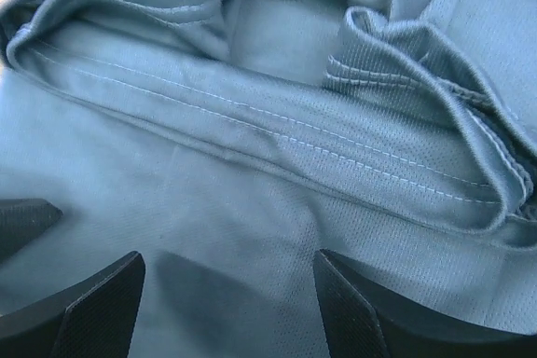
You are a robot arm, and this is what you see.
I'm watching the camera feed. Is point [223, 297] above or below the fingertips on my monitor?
In the picture, point [223, 297] is below the fingertips.
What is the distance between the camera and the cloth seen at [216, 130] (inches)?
The cloth sits about 5.8 in away.
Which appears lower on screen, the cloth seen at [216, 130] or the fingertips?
In the picture, the fingertips appear lower than the cloth seen at [216, 130].
